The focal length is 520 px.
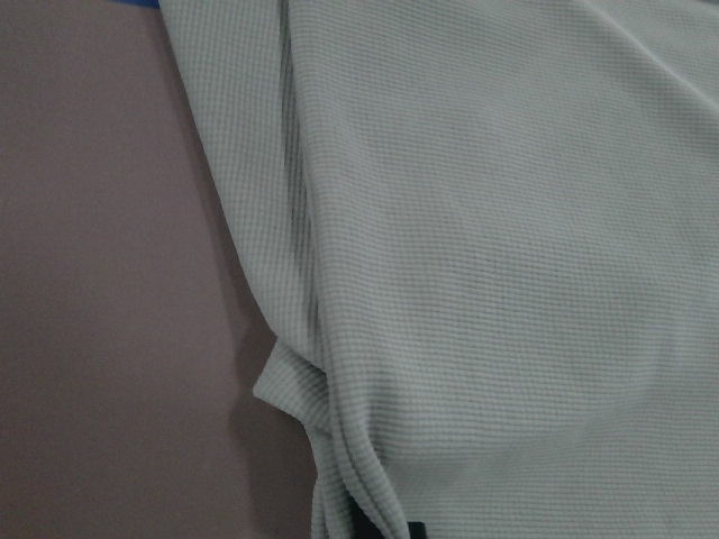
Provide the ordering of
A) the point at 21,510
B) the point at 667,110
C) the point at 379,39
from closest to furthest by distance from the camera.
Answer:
1. the point at 21,510
2. the point at 379,39
3. the point at 667,110

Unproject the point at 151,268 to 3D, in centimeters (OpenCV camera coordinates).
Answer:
(-6.5, -0.1, 16.3)

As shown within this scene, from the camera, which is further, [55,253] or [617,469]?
[617,469]

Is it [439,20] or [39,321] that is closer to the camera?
[39,321]

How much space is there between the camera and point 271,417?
16.5 cm

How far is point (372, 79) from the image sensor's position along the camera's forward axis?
18.8 cm

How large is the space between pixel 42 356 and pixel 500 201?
15.7 cm

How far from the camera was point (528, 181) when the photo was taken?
19.8 cm

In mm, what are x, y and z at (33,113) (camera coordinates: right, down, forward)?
(-102, -49, 162)

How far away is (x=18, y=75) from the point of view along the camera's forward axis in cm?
16.3

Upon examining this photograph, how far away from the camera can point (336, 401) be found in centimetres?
14.5

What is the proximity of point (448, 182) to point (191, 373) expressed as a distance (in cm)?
10.8

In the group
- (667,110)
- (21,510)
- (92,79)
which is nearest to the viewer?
(21,510)

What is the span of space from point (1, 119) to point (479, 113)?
0.161 m

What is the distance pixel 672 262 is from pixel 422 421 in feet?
0.420

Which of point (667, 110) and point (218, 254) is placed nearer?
point (218, 254)

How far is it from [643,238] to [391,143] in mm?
107

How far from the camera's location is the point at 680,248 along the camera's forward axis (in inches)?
8.28

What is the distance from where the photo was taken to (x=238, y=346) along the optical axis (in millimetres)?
166

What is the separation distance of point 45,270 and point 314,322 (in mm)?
81

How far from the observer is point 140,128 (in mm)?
169

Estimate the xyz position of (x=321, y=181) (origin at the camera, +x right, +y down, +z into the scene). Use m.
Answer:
(-0.012, -0.029, 0.164)

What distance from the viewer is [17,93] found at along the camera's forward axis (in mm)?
162
